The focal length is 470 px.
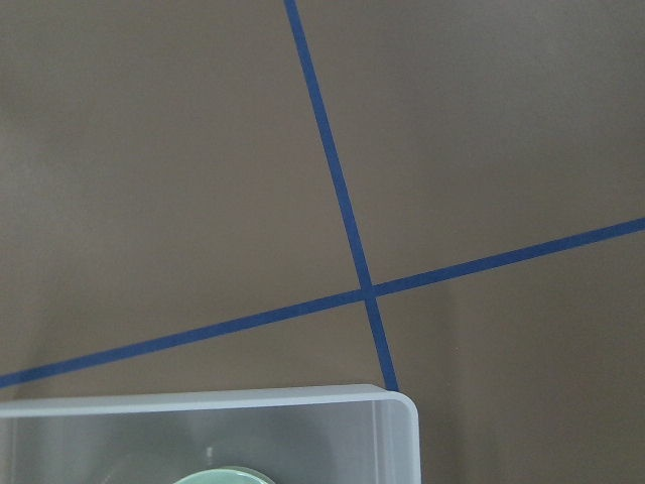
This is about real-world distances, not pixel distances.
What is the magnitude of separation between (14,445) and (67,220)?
18.6cm

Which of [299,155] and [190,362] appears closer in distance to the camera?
[190,362]

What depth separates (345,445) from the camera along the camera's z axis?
0.372 meters

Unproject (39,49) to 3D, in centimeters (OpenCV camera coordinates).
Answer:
(-26.0, -17.9, 42.8)

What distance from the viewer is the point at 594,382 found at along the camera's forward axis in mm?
378

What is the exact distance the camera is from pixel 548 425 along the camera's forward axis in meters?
0.373

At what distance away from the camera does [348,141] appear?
16.20 inches

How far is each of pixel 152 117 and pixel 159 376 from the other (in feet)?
0.735

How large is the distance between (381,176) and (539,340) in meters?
0.188

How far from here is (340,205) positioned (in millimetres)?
403

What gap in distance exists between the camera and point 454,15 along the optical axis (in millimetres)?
428

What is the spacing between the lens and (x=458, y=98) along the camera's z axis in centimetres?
41.6

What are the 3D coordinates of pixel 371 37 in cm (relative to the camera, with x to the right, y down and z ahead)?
(4.4, -18.8, 42.6)

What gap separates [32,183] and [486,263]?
1.301 feet

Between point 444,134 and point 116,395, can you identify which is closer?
point 116,395

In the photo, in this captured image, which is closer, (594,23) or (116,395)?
(116,395)

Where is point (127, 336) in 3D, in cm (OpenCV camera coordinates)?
(-16.1, 7.6, 38.7)

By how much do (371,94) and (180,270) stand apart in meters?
0.227

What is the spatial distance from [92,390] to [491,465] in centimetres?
32.6

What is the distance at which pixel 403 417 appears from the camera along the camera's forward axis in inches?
11.84

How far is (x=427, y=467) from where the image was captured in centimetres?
36.9
